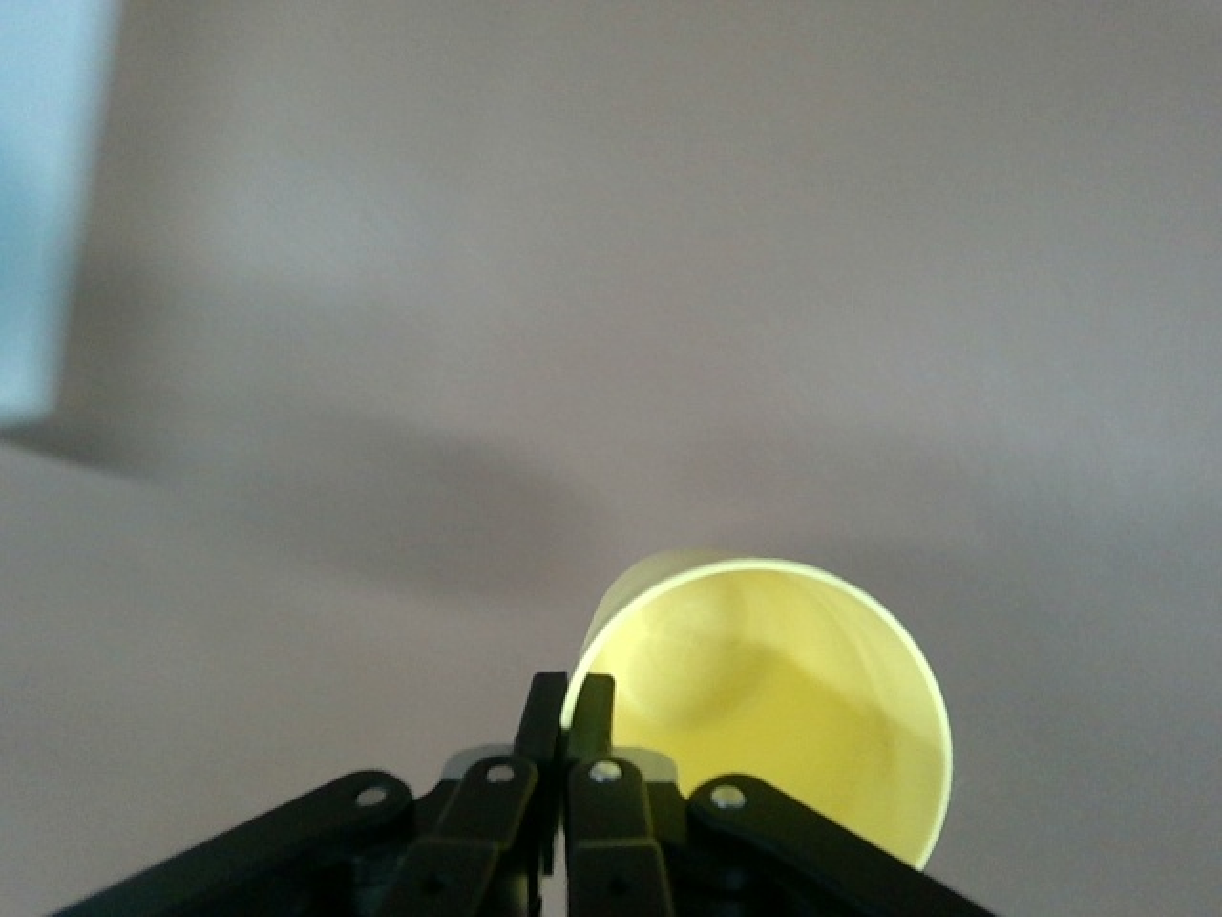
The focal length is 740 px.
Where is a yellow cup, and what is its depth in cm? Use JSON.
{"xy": [757, 667], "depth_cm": 21.7}
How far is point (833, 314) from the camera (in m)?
0.319
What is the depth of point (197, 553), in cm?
34.1
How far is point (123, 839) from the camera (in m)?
0.363
